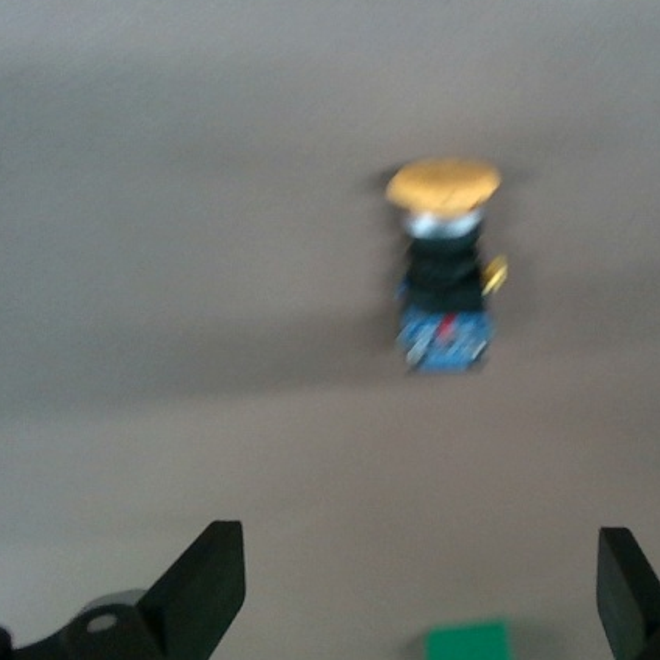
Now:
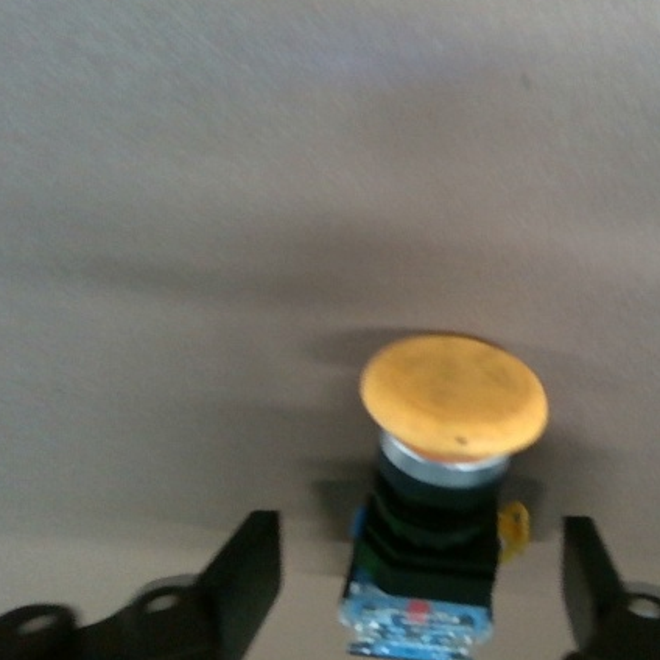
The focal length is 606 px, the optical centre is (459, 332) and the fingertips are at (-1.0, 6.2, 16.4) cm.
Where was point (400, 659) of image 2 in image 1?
[439, 371]
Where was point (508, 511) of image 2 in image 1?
[492, 266]
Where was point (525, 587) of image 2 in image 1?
[513, 330]
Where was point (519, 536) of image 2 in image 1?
[501, 279]
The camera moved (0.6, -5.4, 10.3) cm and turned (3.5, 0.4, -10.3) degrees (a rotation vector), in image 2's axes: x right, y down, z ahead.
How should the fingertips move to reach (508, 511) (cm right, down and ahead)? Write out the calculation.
Same point in image 1: (492, 266)
Lens distortion: small
Without the rotation = (492, 266) rotated by (-3.5, -0.4, 10.3) degrees = (496, 310)
Disparity in y = 310 - 511 = -201 px
Pixels from centre = 310 - 332 = -22 px
Depth = (focal length * move down - pixels from centre * move ahead) / disparity = (606 * (-5.4) - (-22) * 10.3) / (-201) = (-3272.4 - (-226.6)) / (-201) = -3045.8 / (-201) = 15.2 cm
Right of the camera = (x - centre x) * depth / focal length = (508 - 459) * 15.2 / 606 = 1.2 cm
Down from the camera = (y - centre y) * depth / focal length = (511 - 332) * 15.2 / 606 = 4.5 cm
From the fingertips = (right, down, depth) - fingertips = (1.2, 4.5, 15.2) - (-1.0, 6.2, 16.4) = (2.2, -1.7, -1.2) cm
If I closed now, would that point be between the fingertips? maybe
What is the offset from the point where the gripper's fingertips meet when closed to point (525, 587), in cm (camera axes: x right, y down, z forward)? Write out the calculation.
Same point in image 1: (513, 330)
Lens distortion: small
Without the rotation = (513, 330) rotated by (-3.5, -0.4, 10.3) degrees = (505, 376)
Disparity in y = 376 - 587 = -211 px
Pixels from centre = 376 - 332 = 44 px
Depth = (focal length * move down - pixels from centre * move ahead) / disparity = (606 * (-5.4) - 44 * 10.3) / (-211) = (-3272.4 - 453.2) / (-211) = -3725.6 / (-211) = 17.7 cm
Right of the camera = (x - centre x) * depth / focal length = (525 - 459) * 17.7 / 606 = 1.9 cm
Down from the camera = (y - centre y) * depth / focal length = (587 - 332) * 17.7 / 606 = 7.4 cm
From the fingertips = (right, down, depth) - fingertips = (1.9, 7.4, 17.7) - (-1.0, 6.2, 16.4) = (2.9, 1.2, 1.3) cm
If I closed now, would that point be between the fingertips? maybe
